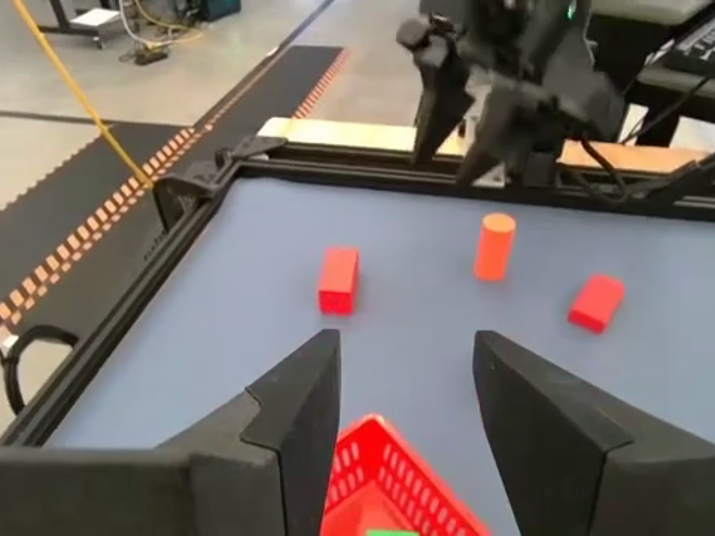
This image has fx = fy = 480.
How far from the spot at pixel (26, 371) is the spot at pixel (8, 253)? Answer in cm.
approx. 69 cm
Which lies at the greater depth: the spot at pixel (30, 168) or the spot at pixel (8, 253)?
the spot at pixel (30, 168)
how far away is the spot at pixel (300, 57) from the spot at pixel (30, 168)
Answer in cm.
approx. 185 cm
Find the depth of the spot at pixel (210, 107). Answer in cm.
approx. 276 cm
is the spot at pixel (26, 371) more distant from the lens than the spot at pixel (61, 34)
nope
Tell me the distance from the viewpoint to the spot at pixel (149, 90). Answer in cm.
approx. 300 cm
